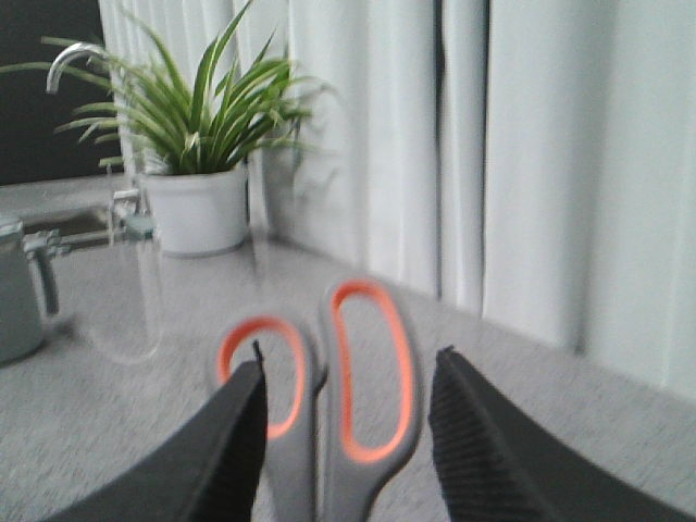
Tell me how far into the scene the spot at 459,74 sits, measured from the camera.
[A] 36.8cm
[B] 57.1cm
B
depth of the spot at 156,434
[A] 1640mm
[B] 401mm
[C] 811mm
B
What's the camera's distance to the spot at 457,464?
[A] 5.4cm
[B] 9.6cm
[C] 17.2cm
B
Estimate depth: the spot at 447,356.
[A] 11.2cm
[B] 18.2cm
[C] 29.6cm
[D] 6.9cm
A
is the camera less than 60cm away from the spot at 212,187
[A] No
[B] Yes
A
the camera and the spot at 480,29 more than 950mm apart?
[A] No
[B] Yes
A
